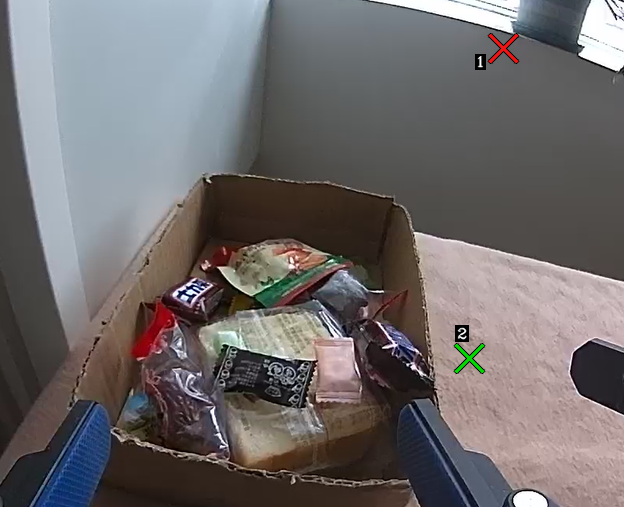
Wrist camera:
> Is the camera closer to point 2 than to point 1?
Yep
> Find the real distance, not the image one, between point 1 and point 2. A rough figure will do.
Approx. 62 cm
